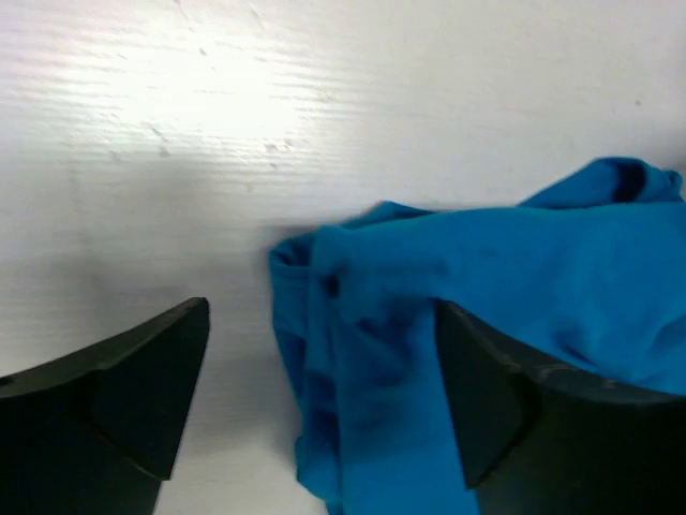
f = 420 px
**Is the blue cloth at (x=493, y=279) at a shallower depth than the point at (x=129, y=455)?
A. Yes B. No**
B.

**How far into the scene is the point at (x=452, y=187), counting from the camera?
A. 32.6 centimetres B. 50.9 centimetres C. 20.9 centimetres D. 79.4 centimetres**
C.

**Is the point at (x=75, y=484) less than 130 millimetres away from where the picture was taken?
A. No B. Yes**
B.

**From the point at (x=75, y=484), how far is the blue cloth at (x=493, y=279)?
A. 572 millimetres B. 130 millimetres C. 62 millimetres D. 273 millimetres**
B.

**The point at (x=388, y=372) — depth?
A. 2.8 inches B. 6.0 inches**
B.

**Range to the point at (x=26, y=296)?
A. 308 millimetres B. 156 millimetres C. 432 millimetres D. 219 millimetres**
B.

